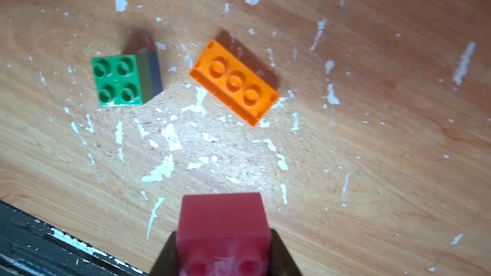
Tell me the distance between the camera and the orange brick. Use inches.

7.0 inches

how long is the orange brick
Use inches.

2.5 inches

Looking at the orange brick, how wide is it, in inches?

1.2 inches

